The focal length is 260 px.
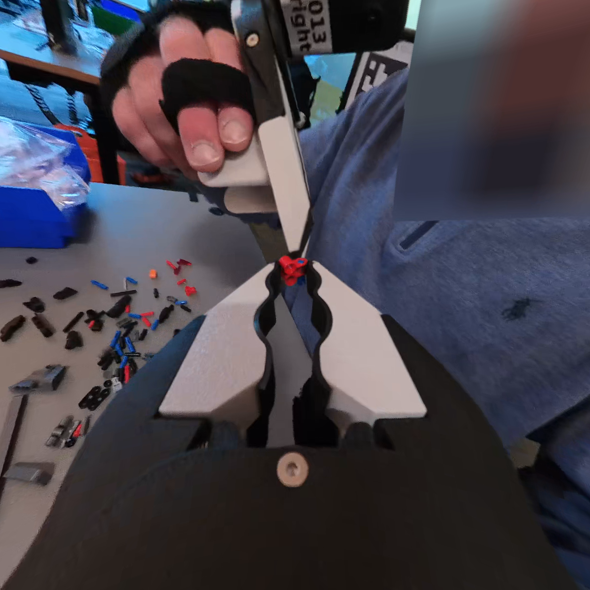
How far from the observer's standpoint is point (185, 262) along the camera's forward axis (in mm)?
449

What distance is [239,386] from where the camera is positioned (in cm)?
6.9

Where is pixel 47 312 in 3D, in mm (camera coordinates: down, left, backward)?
(21, 309, -321)

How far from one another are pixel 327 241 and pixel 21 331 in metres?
0.391

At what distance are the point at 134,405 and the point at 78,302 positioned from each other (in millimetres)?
375

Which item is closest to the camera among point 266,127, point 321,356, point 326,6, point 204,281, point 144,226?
point 321,356

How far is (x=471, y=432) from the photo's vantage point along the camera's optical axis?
5.9 cm

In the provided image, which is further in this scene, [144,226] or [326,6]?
[144,226]

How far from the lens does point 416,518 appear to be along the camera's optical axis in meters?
0.044

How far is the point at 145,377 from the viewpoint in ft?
0.235

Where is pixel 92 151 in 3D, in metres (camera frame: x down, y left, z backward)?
(-0.866, 1.215, -1.523)

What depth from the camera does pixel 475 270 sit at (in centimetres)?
25.0

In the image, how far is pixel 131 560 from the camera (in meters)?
0.040

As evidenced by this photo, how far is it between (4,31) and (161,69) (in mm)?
1899

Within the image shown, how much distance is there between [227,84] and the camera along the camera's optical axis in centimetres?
12.5

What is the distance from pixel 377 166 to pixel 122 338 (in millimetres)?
393

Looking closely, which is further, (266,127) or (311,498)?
(266,127)

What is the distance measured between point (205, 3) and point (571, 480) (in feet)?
1.387

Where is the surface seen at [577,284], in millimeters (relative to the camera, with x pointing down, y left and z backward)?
(-9, -225, -206)

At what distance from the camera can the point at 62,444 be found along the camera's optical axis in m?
0.241

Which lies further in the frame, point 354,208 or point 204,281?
point 204,281

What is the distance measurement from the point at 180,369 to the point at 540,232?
29.4cm

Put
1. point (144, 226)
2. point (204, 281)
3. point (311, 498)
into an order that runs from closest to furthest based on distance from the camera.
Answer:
point (311, 498)
point (204, 281)
point (144, 226)
